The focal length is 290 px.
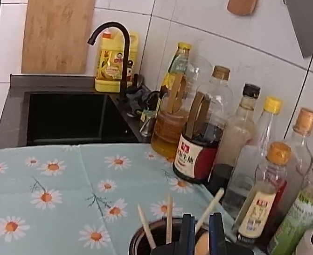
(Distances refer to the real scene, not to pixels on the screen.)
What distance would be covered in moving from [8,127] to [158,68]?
0.554 m

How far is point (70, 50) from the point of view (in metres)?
1.032

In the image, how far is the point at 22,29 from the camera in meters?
0.948

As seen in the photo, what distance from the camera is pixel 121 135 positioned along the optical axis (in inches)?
37.45

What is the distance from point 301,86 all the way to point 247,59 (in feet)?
0.537

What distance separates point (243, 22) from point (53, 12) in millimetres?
688

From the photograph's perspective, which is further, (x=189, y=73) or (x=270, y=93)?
(x=189, y=73)

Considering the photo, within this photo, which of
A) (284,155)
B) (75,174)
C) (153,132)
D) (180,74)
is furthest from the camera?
(153,132)

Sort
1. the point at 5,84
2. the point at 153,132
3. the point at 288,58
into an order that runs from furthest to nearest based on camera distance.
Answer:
the point at 5,84 → the point at 153,132 → the point at 288,58

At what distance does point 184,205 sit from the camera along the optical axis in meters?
0.554

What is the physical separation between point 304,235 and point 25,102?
0.882 meters

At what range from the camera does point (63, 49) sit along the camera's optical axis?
102.1cm

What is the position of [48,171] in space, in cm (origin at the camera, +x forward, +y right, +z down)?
(58.3, -23.3, 8.9)

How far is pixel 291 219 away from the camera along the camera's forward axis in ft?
1.340

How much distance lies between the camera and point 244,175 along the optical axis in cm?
51.8

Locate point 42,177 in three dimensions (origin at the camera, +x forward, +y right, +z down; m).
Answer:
(0.559, -0.238, 0.097)

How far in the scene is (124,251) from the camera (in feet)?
1.388

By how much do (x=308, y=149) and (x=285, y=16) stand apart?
26.4cm

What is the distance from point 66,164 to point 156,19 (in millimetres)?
689

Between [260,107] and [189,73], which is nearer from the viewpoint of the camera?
[260,107]

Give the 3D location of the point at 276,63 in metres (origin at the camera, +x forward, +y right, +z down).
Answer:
(0.521, 0.230, -0.128)

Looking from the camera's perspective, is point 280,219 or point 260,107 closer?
point 280,219

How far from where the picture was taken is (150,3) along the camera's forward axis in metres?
1.085
